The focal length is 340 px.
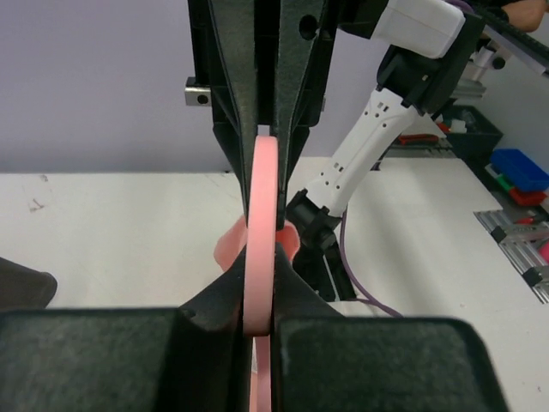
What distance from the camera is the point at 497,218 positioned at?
806 millimetres

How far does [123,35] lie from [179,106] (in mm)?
158

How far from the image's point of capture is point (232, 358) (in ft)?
0.197

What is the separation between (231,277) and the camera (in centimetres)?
10.1

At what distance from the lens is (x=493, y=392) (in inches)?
1.22

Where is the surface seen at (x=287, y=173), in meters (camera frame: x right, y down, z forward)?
(0.004, -0.016, 0.155)

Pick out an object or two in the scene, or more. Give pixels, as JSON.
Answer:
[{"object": "hanger", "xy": [262, 206]}]

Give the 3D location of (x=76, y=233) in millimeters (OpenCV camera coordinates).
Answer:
(-367, 44, 598)

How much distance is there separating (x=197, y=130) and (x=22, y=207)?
36.5 cm

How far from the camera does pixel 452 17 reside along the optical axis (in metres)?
0.363

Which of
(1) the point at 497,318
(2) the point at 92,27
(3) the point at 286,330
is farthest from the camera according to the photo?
(1) the point at 497,318

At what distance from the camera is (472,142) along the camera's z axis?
8.206 feet

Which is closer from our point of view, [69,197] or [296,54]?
[296,54]

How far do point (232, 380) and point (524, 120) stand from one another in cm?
299.2

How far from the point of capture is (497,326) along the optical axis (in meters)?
0.600

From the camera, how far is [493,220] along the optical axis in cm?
79.8

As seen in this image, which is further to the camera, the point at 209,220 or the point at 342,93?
the point at 342,93

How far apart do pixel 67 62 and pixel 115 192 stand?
25.0cm
